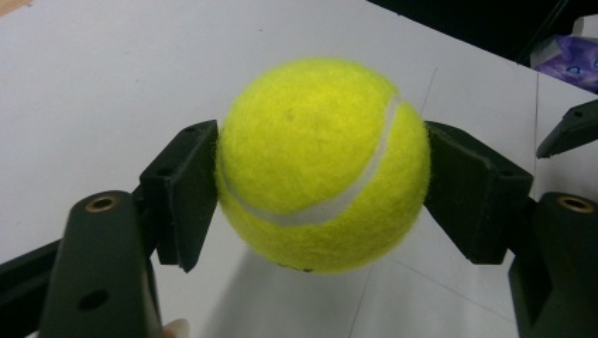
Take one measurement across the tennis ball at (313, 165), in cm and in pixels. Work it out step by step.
Physical size ~ 6.2 cm
Edge pixels: (216, 165), (429, 165)
Size in the image = 429 - 216 = 213 px
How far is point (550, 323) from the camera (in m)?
0.056
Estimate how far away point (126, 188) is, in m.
0.165
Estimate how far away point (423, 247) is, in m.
0.179
